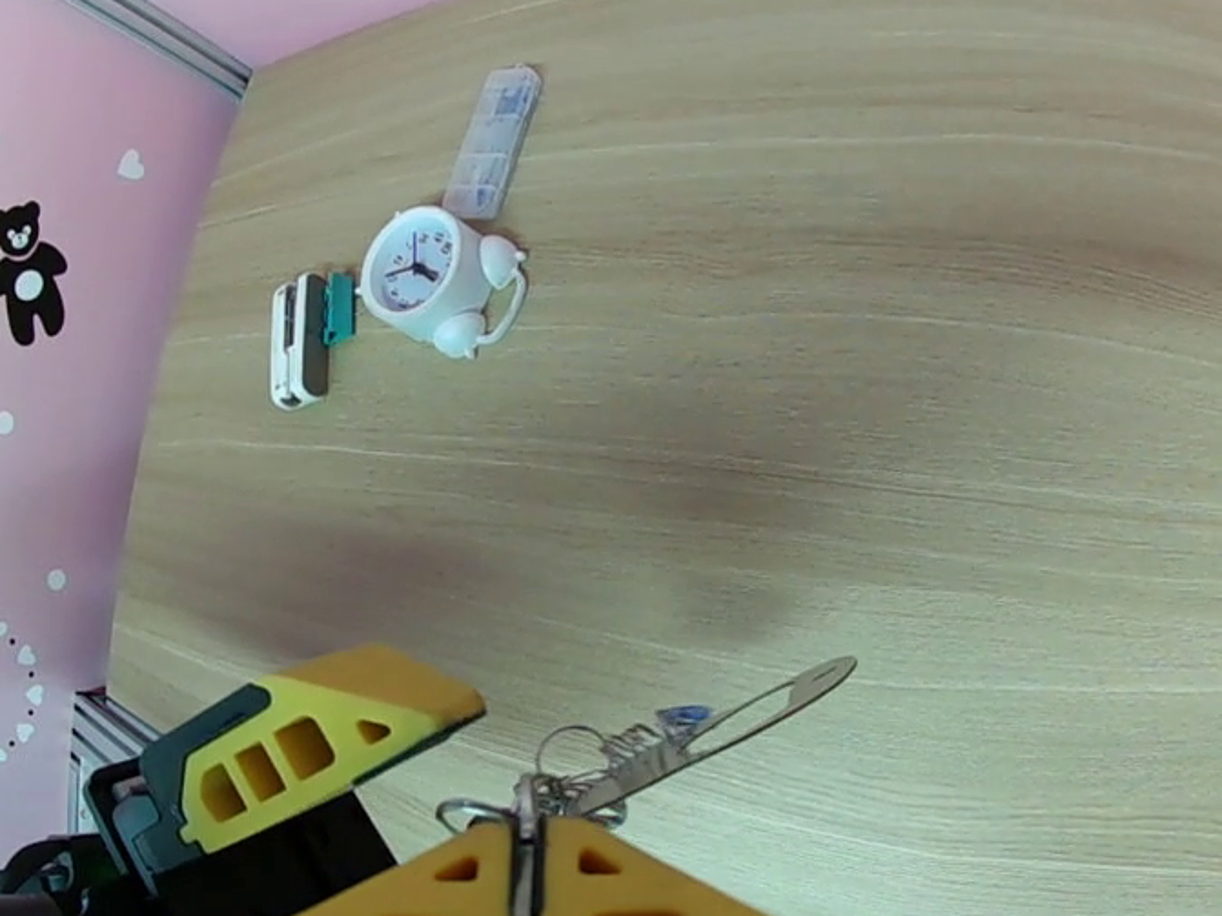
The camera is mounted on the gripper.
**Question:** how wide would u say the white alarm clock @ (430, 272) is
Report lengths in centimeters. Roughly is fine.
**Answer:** about 8 cm

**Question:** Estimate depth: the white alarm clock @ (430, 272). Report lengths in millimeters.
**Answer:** about 497 mm

